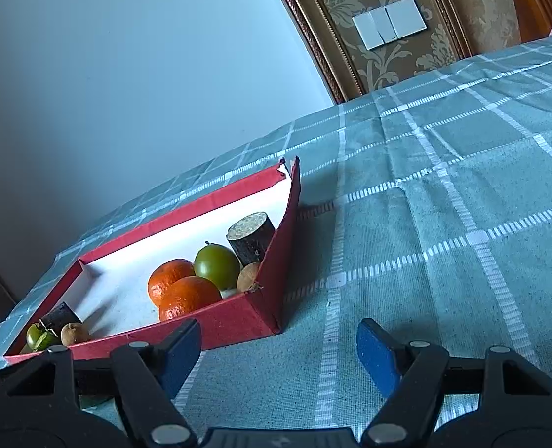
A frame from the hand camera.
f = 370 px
What is the true 3D distance from the spot at pixel [172, 120] to the spot at pixel [216, 220]?

The distance of the spot at pixel [172, 120] from the spot at pixel [216, 220] is about 60.7 centimeters.

What is the true 3D distance from the spot at pixel [180, 90] to the spot at pixel [526, 182]?

The distance of the spot at pixel [180, 90] from the spot at pixel [526, 182] is about 82.9 centimeters.

What is the true 3D distance from the spot at pixel [436, 55] to the spot at pixel [121, 146]?

The distance of the spot at pixel [436, 55] from the spot at pixel [121, 146] is about 83.9 centimeters.

Who's farther from the camera here, the spot at pixel [196, 240] or the spot at pixel [172, 120]?

For the spot at pixel [196, 240] versus the spot at pixel [172, 120], the deeper object is the spot at pixel [172, 120].

Estimate the distance from the camera to the spot at pixel [216, 220].

The spot at pixel [216, 220] appears at a camera distance of 38.1 centimeters.

Which one is closer up, the spot at pixel [436, 55] or the spot at pixel [526, 182]?

Looking at the spot at pixel [436, 55] and the spot at pixel [526, 182], what sits nearer the lens is the spot at pixel [526, 182].

Tell me how far into the scene the spot at pixel [121, 146] sits, measured from the camera.

From where the picture was taken, the spot at pixel [121, 146] is about 90.5 centimeters away.

